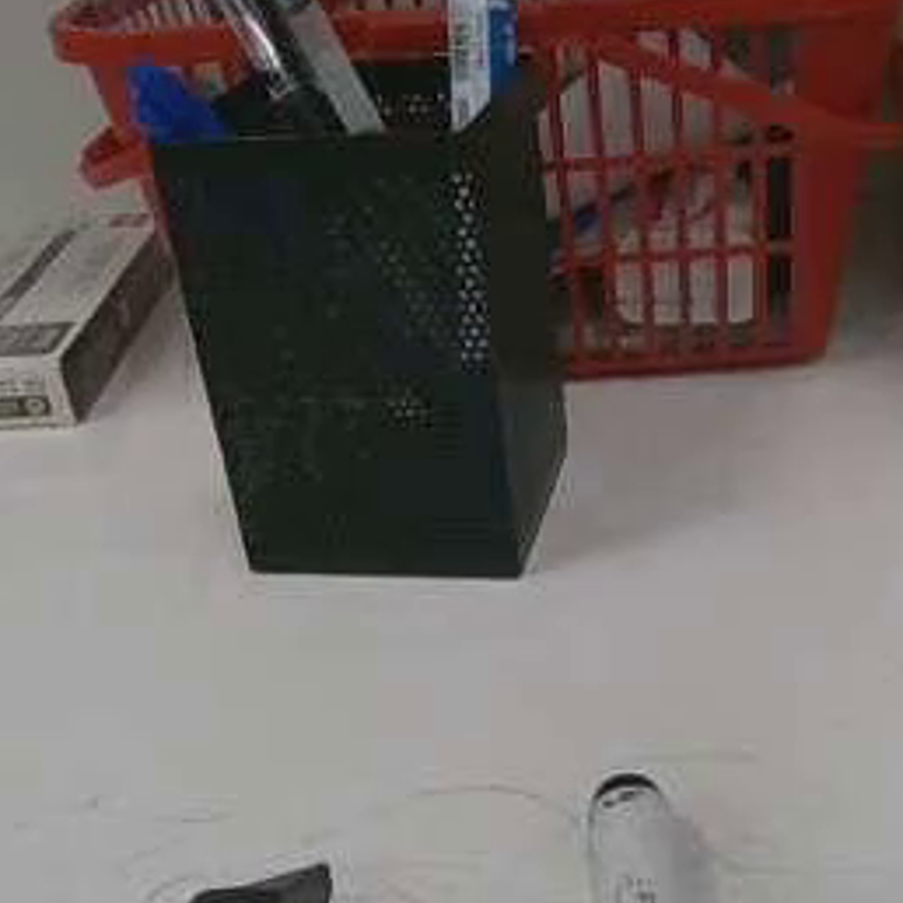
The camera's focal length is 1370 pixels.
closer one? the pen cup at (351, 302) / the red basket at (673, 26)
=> The pen cup.
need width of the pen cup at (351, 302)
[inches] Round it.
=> 4 in.
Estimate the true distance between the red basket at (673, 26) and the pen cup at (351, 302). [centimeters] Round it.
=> 12 cm.
